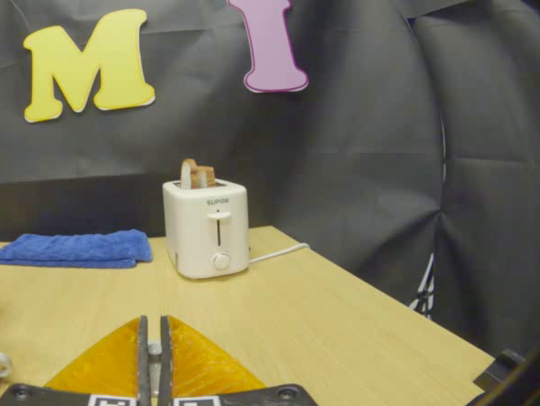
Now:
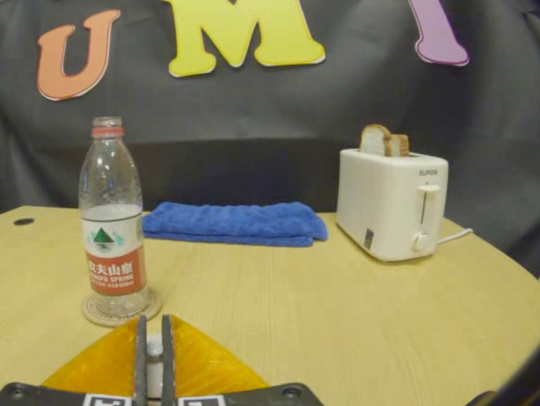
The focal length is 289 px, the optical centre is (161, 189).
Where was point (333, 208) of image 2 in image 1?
[163, 232]
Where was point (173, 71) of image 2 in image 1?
[27, 117]
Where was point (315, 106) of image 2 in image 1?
[143, 144]
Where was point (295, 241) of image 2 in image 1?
[120, 264]
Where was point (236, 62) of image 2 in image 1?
[79, 107]
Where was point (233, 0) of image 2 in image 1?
[82, 47]
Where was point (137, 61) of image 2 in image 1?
[1, 106]
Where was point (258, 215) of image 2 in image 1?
[97, 242]
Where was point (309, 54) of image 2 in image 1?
[140, 96]
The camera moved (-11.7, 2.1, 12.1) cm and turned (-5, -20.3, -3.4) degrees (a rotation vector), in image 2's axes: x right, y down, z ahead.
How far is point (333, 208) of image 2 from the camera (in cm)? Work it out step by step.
Same point in image 1: (163, 232)
Lens distortion: too large to triangulate
Estimated depth ≈ 56.3 cm
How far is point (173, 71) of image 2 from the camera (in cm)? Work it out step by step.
Same point in image 1: (27, 117)
Lens distortion: too large to triangulate
Estimated depth ≈ 66.2 cm
